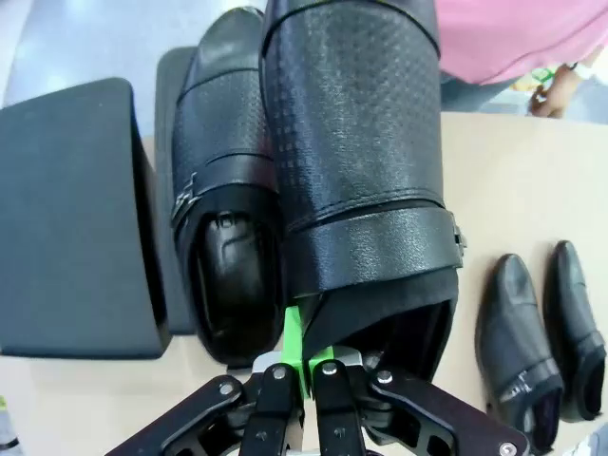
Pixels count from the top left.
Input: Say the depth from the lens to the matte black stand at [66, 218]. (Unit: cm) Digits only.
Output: 25.3
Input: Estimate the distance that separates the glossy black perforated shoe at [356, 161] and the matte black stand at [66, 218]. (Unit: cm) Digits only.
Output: 27.1
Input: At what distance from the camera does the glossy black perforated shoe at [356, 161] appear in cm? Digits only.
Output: 10.3
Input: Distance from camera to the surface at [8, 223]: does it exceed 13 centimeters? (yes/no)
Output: Yes.
